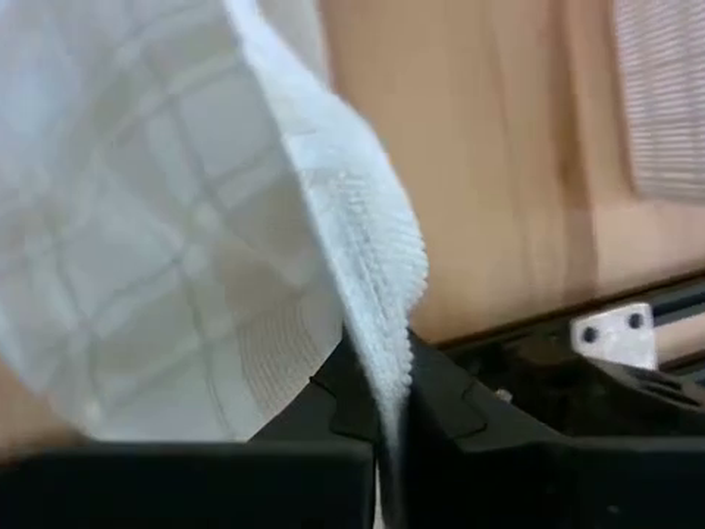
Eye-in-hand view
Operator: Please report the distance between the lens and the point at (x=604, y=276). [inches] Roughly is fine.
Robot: approx. 12 inches
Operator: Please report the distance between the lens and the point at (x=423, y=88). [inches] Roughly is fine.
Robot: approx. 10 inches
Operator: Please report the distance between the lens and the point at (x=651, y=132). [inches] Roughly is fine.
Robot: approx. 10 inches
